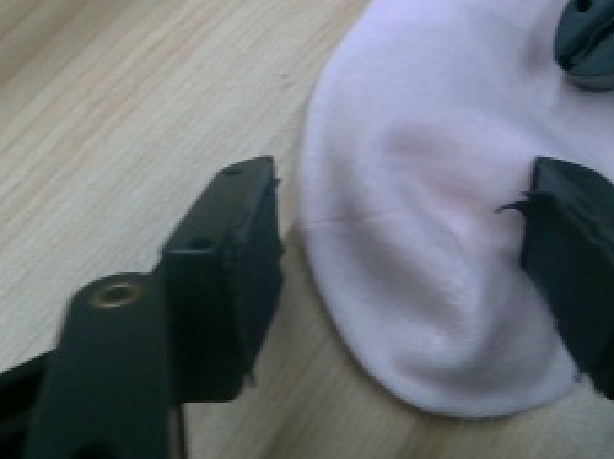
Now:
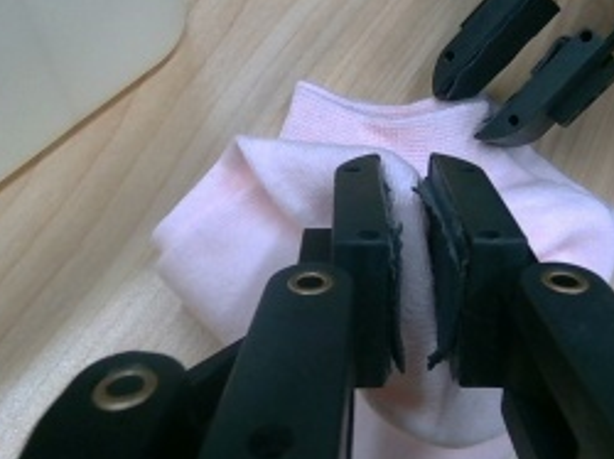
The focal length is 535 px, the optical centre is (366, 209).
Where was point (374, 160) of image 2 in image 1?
moved
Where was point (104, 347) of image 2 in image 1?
[168, 24]
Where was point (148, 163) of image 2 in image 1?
out of view
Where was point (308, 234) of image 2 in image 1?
moved
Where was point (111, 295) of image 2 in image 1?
out of view
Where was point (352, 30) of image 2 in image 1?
out of view
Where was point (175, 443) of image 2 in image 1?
on the gripper
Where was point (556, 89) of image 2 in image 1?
moved
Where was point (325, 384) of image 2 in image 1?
on the gripper
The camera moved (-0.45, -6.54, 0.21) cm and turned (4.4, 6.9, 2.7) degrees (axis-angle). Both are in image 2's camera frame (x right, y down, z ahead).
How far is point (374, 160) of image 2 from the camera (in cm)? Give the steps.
Match in image 1: it moved, so can't triangulate
Depth by eye ≈ 10.4 cm
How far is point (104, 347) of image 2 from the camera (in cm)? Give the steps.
Match in image 1: (168, 24)
Lens distortion: small
Without the rotation = (168, 24) rotated by (-4.4, -6.9, -2.7) degrees = (89, 71)
Disparity in y = 71 - 347 = -276 px
Pixels from centre = 71 - 209 = -138 px
Depth = (focal length × move down - pixels from centre × move ahead) / disparity = (535 × (-6.54) - (-138) × 0.21) / (-276) = (-3498.9 - (-28.98)) / (-276) = -3469.92 / (-276) = 12.6 cm
